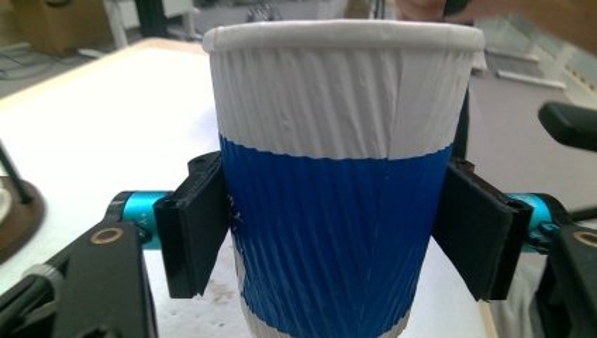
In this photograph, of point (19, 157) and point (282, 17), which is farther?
point (282, 17)

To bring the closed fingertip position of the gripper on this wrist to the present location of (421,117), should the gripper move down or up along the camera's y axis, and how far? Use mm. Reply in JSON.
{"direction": "up", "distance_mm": 18}

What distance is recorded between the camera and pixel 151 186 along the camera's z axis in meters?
0.275

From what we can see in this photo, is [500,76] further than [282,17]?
No

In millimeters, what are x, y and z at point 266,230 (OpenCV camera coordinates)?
(-8, 15, 73)

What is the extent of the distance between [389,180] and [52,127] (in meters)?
0.400

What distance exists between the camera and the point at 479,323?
0.661 ft

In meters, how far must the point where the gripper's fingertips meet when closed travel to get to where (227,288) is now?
0.131

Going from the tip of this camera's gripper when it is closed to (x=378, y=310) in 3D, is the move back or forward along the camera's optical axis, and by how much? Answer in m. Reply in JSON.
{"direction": "back", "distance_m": 0.037}

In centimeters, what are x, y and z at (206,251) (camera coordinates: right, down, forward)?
(-2.4, 2.1, 7.8)

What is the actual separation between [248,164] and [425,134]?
0.039 metres

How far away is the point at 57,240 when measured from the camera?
223 millimetres

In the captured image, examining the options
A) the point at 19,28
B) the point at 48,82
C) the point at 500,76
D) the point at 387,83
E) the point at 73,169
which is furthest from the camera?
the point at 500,76

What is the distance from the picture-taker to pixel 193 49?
1.878ft

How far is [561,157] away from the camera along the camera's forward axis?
1567 millimetres

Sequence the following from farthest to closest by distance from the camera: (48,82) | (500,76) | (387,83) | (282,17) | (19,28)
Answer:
(282,17) > (500,76) > (19,28) > (48,82) > (387,83)

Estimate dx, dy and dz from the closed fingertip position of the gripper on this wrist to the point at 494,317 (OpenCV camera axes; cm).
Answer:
(12.5, 9.4, 9.4)

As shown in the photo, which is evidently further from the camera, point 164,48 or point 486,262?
point 164,48

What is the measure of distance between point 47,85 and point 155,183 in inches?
11.05

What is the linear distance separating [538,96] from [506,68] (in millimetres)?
597

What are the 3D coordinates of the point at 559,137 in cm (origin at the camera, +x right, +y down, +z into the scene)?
(29.1, -3.5, 33.8)

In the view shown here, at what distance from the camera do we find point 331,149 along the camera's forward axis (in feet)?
0.198

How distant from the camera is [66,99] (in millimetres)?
387

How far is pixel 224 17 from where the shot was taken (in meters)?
3.164

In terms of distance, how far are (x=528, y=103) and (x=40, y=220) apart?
2.660m

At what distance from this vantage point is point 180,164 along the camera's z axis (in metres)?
0.304

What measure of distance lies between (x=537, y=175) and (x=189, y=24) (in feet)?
8.589
